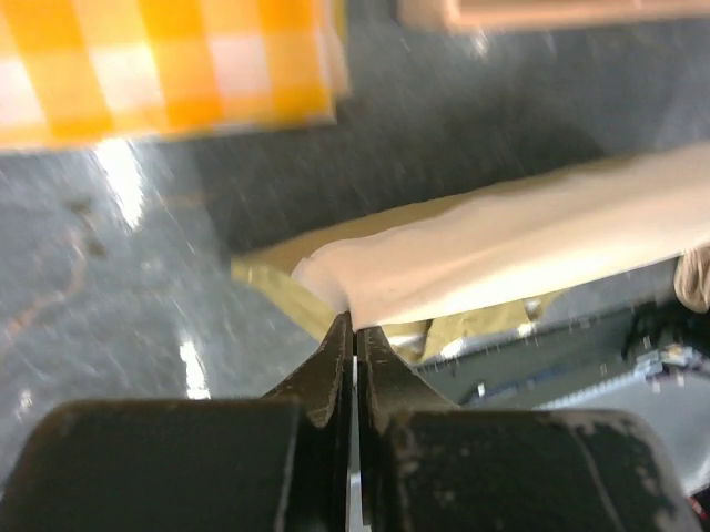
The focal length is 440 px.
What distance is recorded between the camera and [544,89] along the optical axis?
286mm

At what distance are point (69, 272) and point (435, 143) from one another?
0.748 feet

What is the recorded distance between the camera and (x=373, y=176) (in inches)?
10.81

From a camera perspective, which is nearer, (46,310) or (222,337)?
(46,310)

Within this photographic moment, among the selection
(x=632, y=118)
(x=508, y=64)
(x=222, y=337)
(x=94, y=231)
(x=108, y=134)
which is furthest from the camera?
(x=632, y=118)

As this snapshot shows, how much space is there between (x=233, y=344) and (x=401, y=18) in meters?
0.23

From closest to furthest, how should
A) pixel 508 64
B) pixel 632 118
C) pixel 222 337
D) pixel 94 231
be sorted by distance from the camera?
pixel 94 231
pixel 508 64
pixel 222 337
pixel 632 118

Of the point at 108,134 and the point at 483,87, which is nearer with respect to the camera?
the point at 108,134

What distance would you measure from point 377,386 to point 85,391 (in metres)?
0.27

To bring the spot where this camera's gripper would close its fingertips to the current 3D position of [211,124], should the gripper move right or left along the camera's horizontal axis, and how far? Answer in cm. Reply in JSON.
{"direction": "left", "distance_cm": 7.4}

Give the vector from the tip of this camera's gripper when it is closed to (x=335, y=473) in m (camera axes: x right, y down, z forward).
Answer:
(-0.001, 0.006, -0.097)

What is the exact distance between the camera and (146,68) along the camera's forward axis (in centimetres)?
19.7

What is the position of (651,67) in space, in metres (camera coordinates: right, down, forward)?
(0.209, -0.145, 0.309)

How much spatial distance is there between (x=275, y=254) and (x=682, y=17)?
1.055 ft

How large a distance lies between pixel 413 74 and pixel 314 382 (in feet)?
0.71

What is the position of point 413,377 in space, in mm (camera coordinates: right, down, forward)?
(11, 23, 90)

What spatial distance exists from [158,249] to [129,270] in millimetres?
21

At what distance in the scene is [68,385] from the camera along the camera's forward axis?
10.70 inches

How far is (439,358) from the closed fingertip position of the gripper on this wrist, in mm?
255

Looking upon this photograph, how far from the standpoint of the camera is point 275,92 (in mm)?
219

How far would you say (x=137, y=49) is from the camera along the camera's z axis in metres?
0.19

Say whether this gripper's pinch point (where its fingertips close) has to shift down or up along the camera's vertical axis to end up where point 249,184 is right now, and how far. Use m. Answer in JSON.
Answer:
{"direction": "up", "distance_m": 0.066}

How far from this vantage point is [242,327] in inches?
11.66

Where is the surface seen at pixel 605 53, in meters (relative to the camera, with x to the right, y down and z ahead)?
(0.164, -0.145, 0.290)

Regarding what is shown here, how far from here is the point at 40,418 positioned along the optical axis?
0.28 m

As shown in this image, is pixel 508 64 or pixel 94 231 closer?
pixel 94 231

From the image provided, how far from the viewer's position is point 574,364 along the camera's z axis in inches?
18.43
